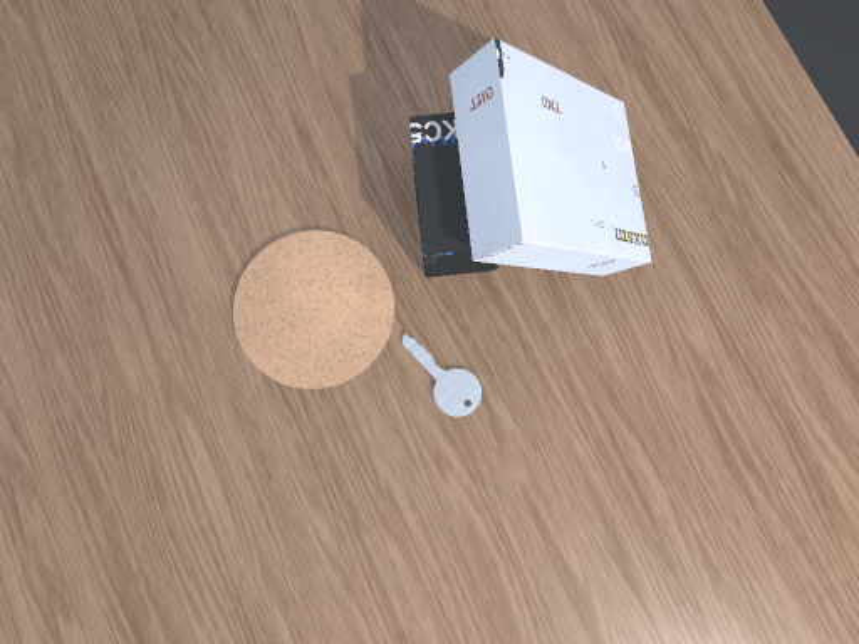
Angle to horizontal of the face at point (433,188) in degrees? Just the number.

0

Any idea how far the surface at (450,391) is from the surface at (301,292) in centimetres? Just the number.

10

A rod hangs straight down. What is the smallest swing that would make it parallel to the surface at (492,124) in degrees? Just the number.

39

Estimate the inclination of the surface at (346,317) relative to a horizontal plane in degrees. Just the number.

0

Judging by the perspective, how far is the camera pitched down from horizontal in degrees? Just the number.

81

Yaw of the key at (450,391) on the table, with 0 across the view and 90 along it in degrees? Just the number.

31

